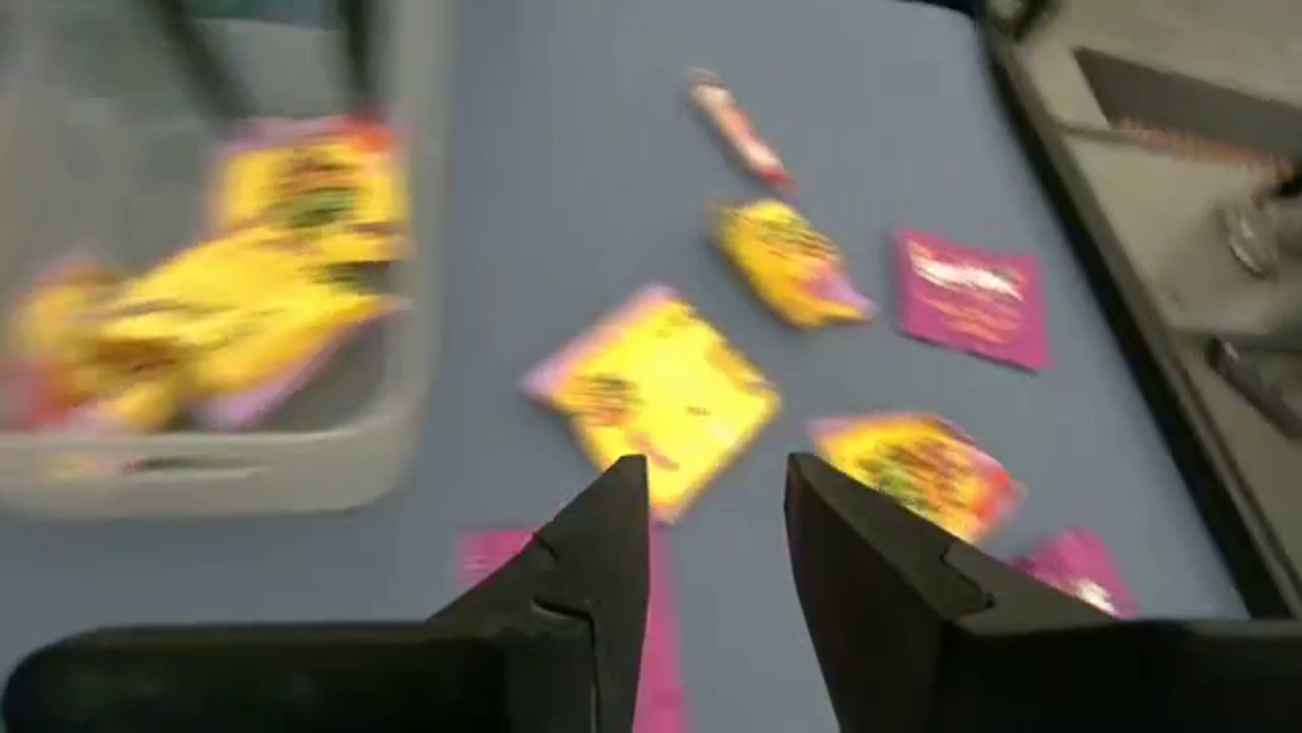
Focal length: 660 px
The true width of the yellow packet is 0.080 m.
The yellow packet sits 0.269 m from the camera.
